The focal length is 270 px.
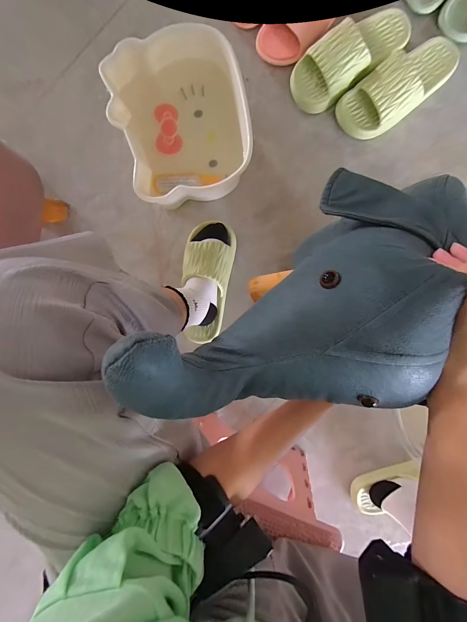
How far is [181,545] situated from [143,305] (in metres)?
0.20

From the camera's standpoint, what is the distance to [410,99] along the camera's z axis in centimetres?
48.9

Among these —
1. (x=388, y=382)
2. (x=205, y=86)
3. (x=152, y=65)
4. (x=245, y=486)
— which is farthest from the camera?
(x=205, y=86)

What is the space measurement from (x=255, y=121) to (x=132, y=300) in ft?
1.64

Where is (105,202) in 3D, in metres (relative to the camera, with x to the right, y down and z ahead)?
(-0.269, -0.229, 0.562)

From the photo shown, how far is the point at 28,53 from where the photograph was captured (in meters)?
0.56

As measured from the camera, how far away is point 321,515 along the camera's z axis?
60.0 centimetres

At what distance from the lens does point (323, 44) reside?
0.48 metres

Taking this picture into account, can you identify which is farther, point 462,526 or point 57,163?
point 57,163

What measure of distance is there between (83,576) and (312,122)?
2.354ft

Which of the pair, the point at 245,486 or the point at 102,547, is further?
the point at 245,486

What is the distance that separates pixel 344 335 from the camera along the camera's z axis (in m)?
0.17

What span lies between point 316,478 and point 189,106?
84.4cm

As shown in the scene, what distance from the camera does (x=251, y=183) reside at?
0.56 m

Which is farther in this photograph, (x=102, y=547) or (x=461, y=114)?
(x=461, y=114)

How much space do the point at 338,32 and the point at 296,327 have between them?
0.60 m

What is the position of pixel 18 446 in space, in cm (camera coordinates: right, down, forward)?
(-13.1, 8.3, 16.3)

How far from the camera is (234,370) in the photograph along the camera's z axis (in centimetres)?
18.7

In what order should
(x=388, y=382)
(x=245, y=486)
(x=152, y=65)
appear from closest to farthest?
(x=388, y=382)
(x=245, y=486)
(x=152, y=65)

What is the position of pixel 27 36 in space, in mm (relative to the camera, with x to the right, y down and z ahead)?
(-433, -577, 561)

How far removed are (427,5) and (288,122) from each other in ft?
1.09

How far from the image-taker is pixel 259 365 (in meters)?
0.19

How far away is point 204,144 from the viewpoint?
0.54m
